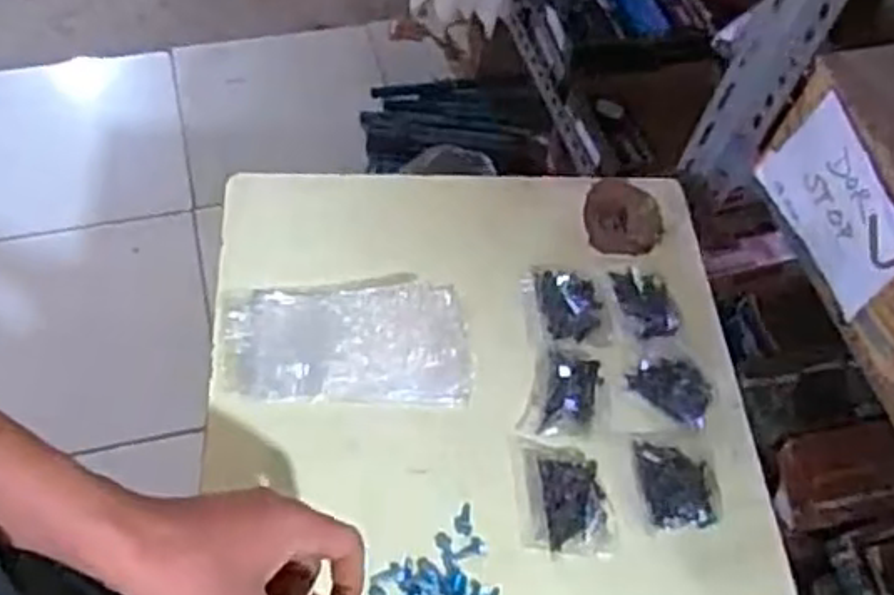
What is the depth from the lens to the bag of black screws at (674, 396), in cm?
70.5
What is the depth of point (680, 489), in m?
0.65
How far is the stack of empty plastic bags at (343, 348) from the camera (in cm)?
69.3
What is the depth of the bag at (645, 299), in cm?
74.9
